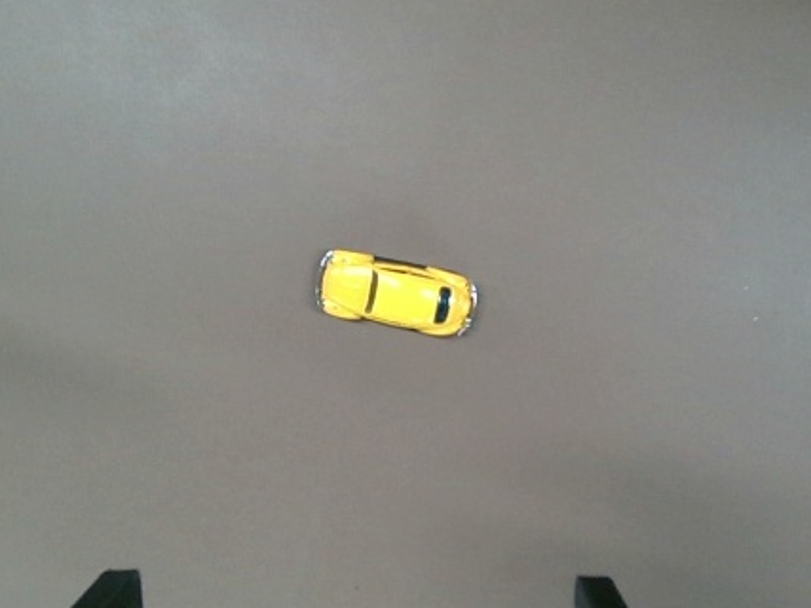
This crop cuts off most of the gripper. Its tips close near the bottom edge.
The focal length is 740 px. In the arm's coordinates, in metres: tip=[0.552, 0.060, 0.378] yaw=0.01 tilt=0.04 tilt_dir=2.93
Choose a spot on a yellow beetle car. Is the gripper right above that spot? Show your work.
Yellow beetle car: pixel (394, 293)
Going straight down, the gripper lands at: (414, 350)
Error right in the picture ≈ -0.013 m
Error up in the picture ≈ 0.045 m
Picture right, in the arm's axes = (cos(yaw), sin(yaw)) = (cos(0.01), sin(0.01)) = (1.000, 0.010)
Picture up, in the arm's axes = (-sin(yaw), cos(yaw)) = (-0.010, 1.000)
Move = error right · picture right + error up · picture up = -0.013 · (1.000, 0.010) + 0.045 · (-0.010, 1.000) = (-0.013, 0.045) m
Target = tip + move = (0.552, 0.060) + (-0.013, 0.045) = (0.539, 0.105) m
Length of the move = √((-0.013)² + 0.045²) = 0.047 m
Lined up (within 0.02 m)? 0.047 ≥ 0.02, so no
